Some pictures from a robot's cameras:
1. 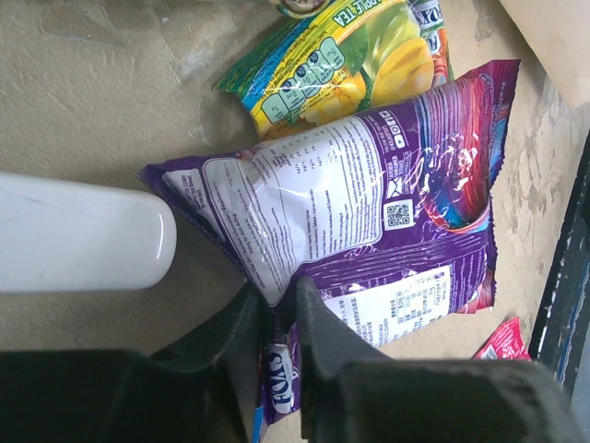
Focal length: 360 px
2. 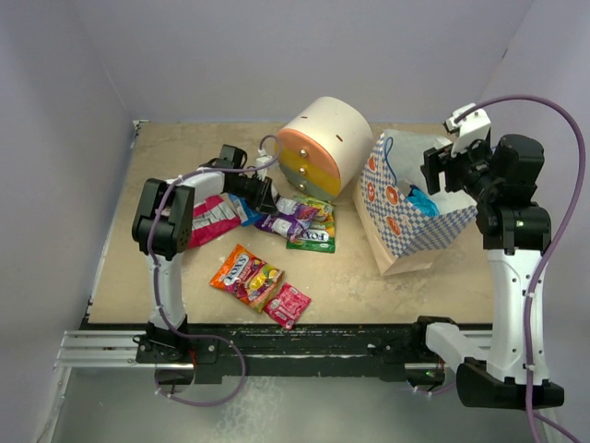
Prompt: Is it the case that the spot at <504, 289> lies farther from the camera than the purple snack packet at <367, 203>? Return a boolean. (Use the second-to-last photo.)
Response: true

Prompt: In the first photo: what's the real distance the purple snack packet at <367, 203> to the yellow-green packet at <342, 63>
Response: 6 centimetres

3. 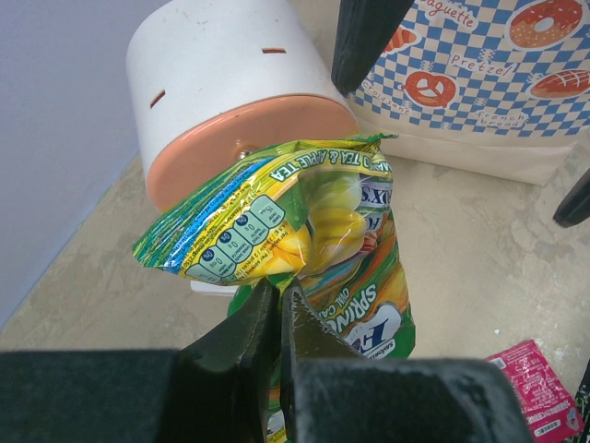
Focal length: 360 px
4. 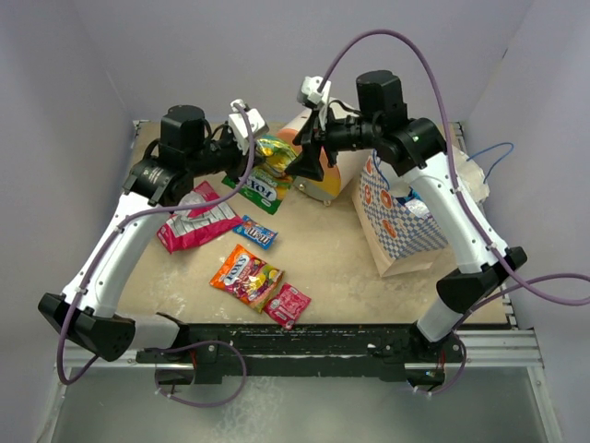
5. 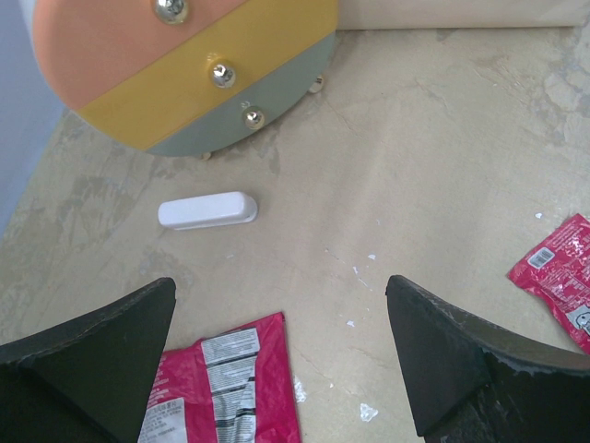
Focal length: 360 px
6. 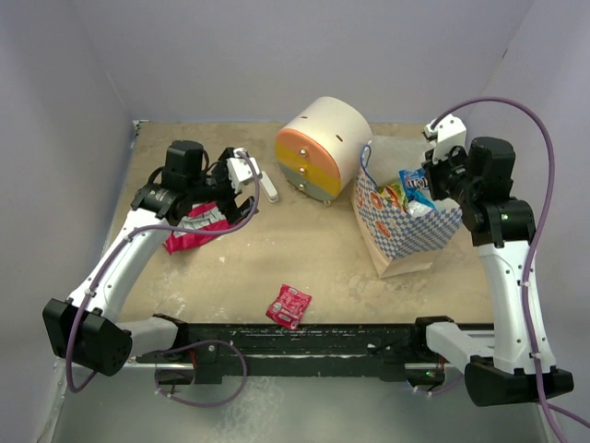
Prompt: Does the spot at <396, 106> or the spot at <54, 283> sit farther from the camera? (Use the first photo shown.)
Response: the spot at <396, 106>

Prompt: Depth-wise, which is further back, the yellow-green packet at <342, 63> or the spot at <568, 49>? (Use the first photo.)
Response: the spot at <568, 49>

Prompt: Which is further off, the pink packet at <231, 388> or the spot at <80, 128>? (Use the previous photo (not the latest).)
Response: the spot at <80, 128>

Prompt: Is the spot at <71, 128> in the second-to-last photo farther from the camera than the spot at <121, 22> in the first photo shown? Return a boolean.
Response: true

